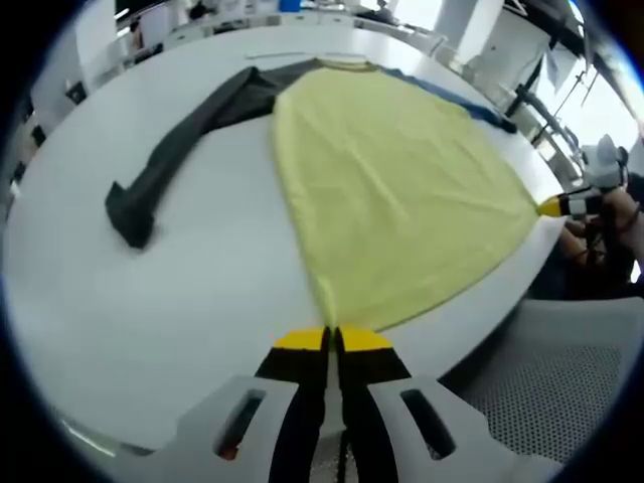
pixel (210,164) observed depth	16.3 cm.
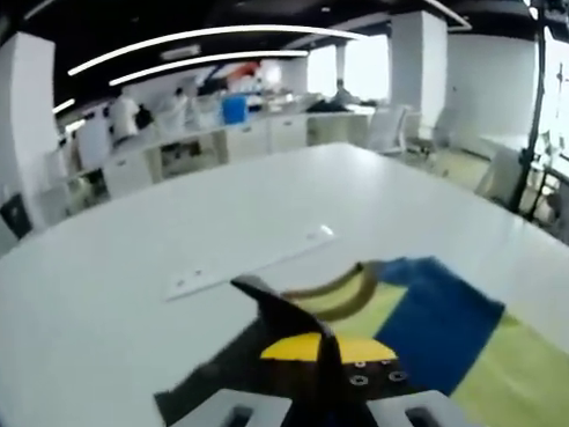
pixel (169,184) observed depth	77.4 cm.
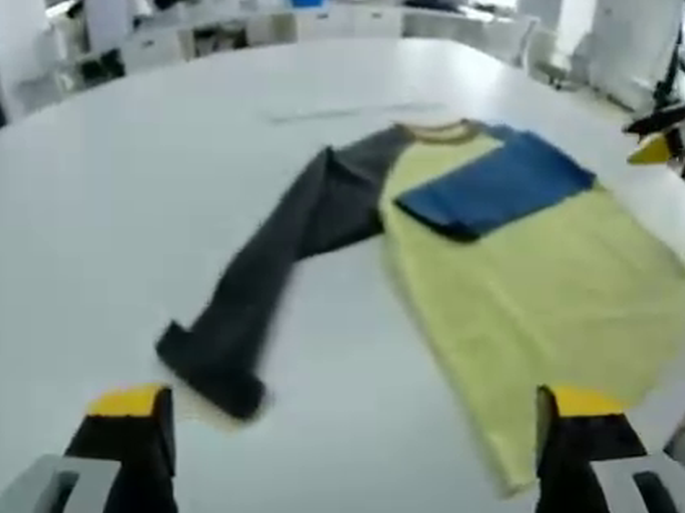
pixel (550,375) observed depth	20.5 cm.
